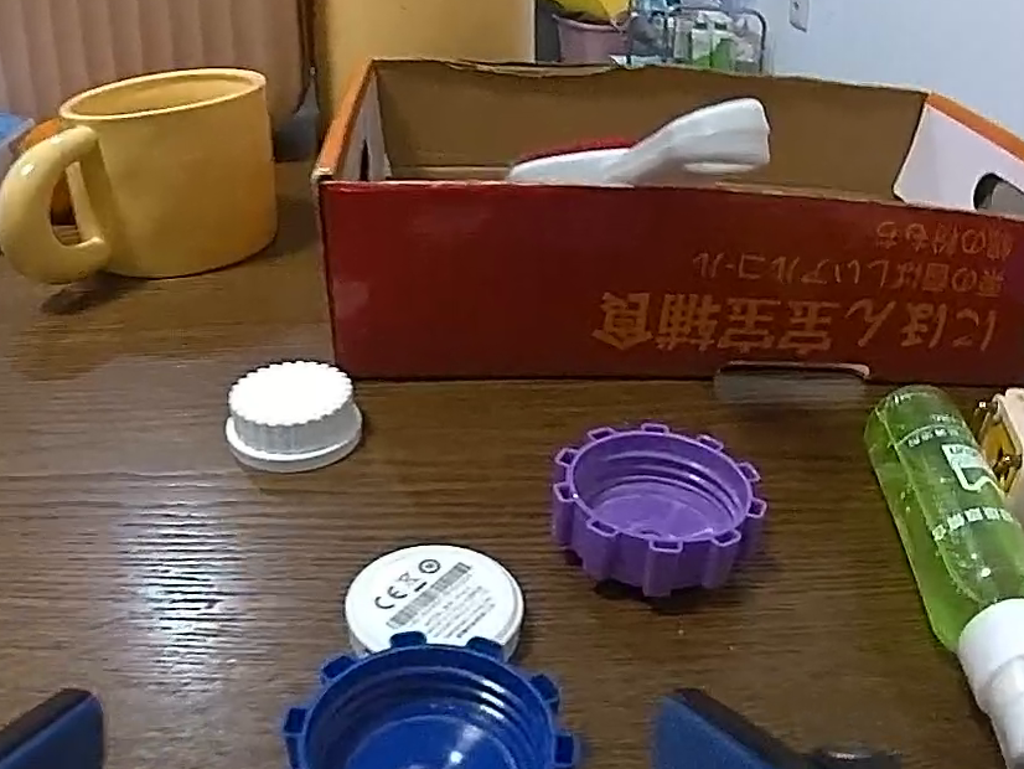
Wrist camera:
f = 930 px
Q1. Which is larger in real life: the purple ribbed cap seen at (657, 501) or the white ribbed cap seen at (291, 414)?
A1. purple ribbed cap

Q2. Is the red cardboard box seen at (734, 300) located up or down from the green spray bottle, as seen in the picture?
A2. up

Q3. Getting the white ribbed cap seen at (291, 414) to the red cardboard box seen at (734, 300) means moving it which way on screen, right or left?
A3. right

